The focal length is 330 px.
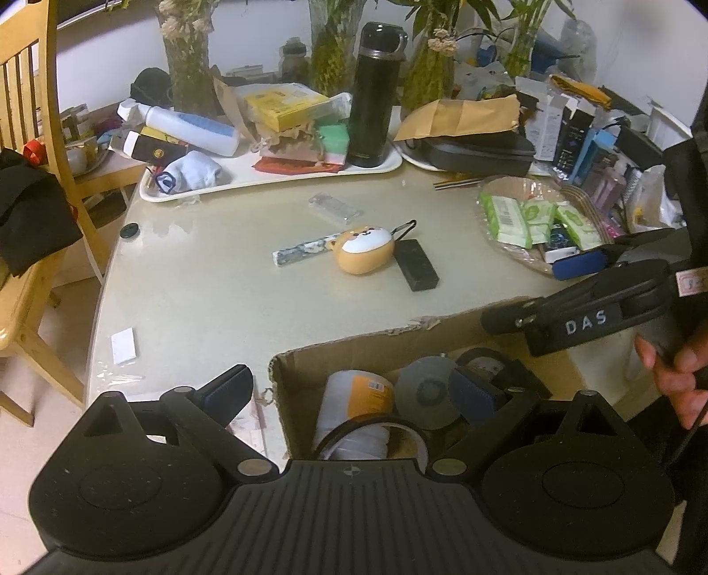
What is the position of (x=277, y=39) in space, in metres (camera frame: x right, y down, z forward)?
(-0.224, -0.773, 0.754)

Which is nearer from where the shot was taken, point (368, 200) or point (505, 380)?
point (505, 380)

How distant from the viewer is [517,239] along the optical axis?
39.3 centimetres

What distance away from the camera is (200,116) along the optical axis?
455mm

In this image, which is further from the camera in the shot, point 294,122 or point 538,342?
point 294,122

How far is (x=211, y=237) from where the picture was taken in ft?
1.262

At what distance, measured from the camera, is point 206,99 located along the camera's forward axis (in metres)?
0.469

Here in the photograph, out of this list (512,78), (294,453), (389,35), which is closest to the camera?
(294,453)

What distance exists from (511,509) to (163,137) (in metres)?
0.587

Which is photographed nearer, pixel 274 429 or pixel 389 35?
pixel 274 429

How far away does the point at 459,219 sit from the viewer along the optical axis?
0.455m

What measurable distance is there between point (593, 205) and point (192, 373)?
63.6 cm

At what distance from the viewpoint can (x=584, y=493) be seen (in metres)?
0.044

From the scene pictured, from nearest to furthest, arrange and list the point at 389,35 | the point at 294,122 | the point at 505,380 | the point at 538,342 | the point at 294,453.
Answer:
the point at 538,342
the point at 294,453
the point at 505,380
the point at 389,35
the point at 294,122

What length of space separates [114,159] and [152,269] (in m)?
0.593

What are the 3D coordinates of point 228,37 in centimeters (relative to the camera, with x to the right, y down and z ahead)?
(-37.7, -79.3, 72.8)

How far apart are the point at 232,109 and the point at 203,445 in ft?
1.750

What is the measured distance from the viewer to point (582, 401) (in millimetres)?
78

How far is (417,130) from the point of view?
459 millimetres

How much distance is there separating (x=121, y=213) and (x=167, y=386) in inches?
28.95

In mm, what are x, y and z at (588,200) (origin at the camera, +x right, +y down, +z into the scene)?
(409, -164, 445)

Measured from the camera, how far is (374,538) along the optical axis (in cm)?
4.3

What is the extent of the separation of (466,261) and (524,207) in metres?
0.162
